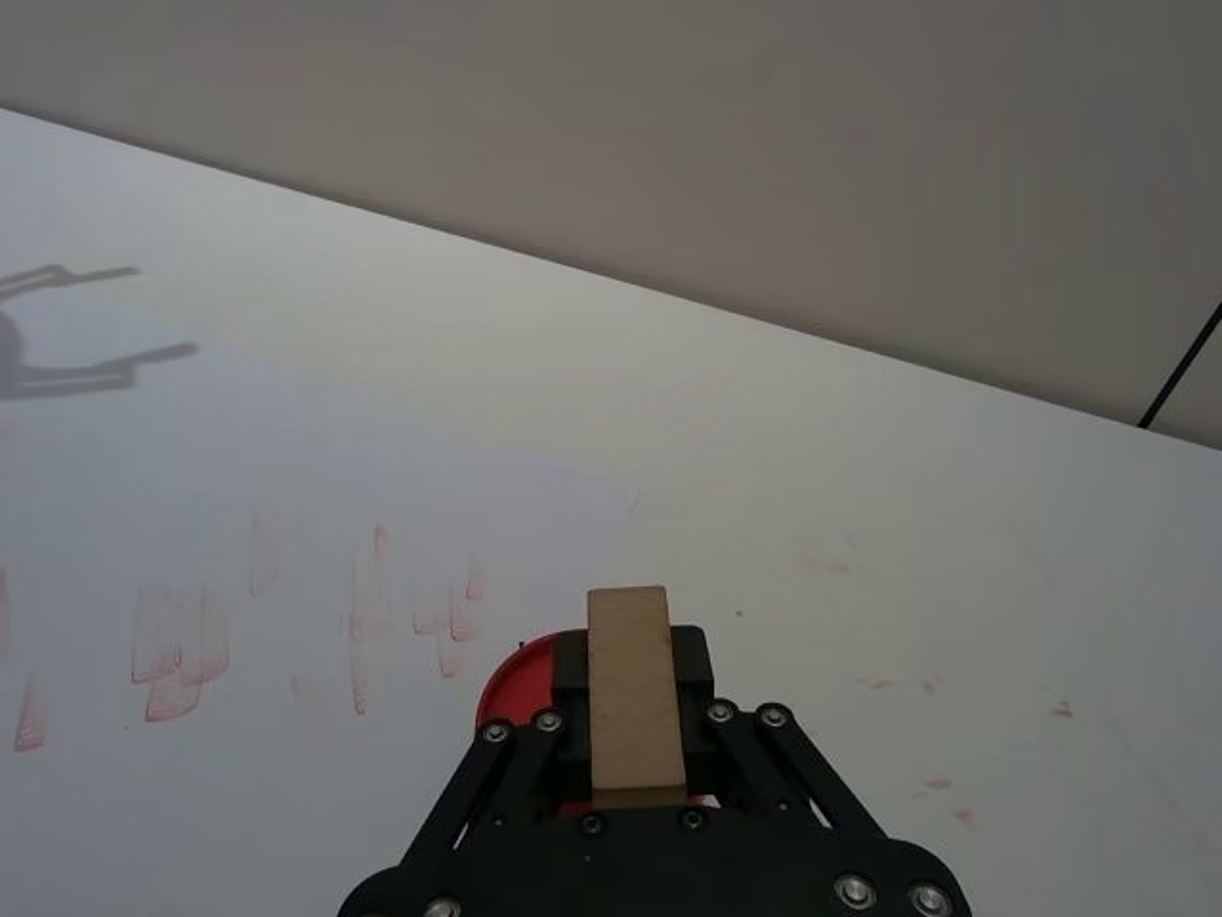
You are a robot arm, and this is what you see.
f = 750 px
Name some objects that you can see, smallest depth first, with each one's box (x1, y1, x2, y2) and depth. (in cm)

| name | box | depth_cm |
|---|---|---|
| red round lid | [477, 634, 556, 726] | 20.4 |
| white paper sheet | [0, 279, 634, 917] | 22.5 |

